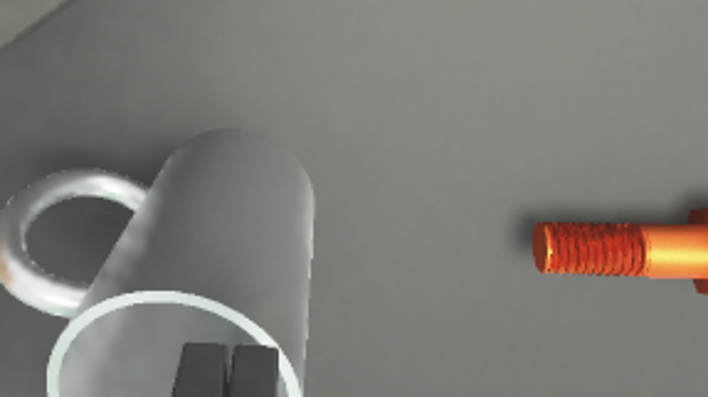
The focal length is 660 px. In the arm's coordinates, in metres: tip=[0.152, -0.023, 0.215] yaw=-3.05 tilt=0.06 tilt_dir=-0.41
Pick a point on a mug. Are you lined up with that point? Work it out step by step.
Mug: pixel (176, 250)
Spot straight below the gripper: (282, 142)
Offset right in the picture ≈ -0.022 m
Offset up in the picture ≈ 0.005 m (measured parallel to the ground, though from here the point appears below the landing spot)
Picture right, in the arm's axes = (cos(yaw), sin(yaw)) = (cos(-3.05), sin(-3.05)) = (-0.996, -0.091)
Picture up, in the arm's axes = (-sin(yaw), cos(yaw)) = (0.091, -0.996)
Move = offset right × picture right + offset up × picture up = -0.022 × (-0.996, -0.091) + 0.005 × (0.091, -0.996) = (0.022, -0.003) m
Goal = tip + move = (0.152, -0.023) + (0.022, -0.003) = (0.174, -0.026) m
Length of the move = √(0.022² + (-0.003)²) = 0.022 m
Lined up (within 0.02 m)? 0.022 ≥ 0.02, so no
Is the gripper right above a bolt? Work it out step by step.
Bolt: pixel (699, 250)
Spot straight below the gripper: (282, 142)
Offset right in the picture ≈ 0.152 m
Offset up in the picture ≈ -0.023 m
Picture right, in the arm's axes = (cos(yaw), sin(yaw)) = (cos(-3.05), sin(-3.05)) = (-0.996, -0.091)
Picture up, in the arm's axes = (-sin(yaw), cos(yaw)) = (0.091, -0.996)
Move = offset right × picture right + offset up × picture up = 0.152 × (-0.996, -0.091) + (-0.023) × (0.091, -0.996) = (-0.153, 0.009) m
Goal = tip + move = (0.152, -0.023) + (-0.153, 0.009) = (-0.001, -0.014) m
Length of the move = √((-0.153)² + 0.009²) = 0.153 m
Lined up (within 0.02 m)? 0.153 ≥ 0.02, so no
